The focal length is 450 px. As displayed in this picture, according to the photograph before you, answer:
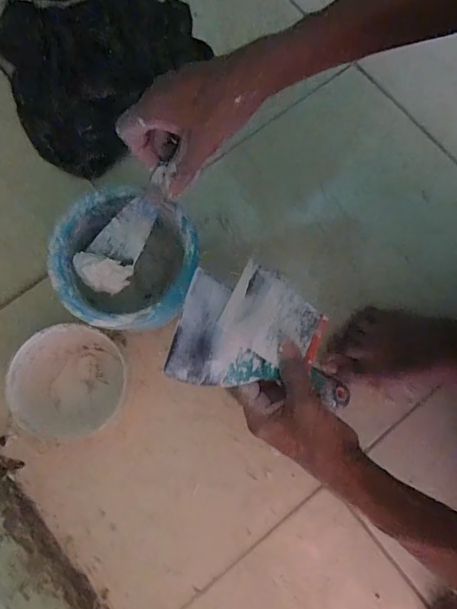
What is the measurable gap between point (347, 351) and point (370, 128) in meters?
0.313

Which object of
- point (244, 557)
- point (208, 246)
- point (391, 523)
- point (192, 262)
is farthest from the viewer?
point (208, 246)

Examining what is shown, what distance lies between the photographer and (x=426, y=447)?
504 mm

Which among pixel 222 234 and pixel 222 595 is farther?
pixel 222 234

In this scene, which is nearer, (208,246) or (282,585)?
(282,585)

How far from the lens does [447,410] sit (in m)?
0.504

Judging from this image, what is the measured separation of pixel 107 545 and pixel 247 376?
26.4 centimetres

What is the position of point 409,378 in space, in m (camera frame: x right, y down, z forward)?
(0.205, 0.084, 0.510)

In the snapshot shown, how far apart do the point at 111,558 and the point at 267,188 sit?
1.544ft

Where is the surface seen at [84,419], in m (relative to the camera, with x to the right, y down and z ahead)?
(-0.164, 0.132, 0.507)

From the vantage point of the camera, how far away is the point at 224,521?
1.622 ft

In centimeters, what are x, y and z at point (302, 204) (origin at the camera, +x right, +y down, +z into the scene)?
(9.7, -13.0, 58.0)

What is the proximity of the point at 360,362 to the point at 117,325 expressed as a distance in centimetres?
27.7

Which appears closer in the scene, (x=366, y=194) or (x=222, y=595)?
(x=222, y=595)

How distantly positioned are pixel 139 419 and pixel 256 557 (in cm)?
19.6

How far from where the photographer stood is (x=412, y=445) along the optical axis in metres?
0.507

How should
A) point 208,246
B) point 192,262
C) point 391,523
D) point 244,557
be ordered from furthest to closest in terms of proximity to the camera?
point 208,246
point 244,557
point 192,262
point 391,523

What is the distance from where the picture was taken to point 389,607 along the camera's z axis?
477mm

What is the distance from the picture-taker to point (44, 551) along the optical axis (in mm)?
463

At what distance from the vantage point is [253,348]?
0.398 metres

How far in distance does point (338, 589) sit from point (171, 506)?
0.199 m

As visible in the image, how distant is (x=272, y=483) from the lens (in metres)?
0.498

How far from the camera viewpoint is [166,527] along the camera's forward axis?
19.35 inches
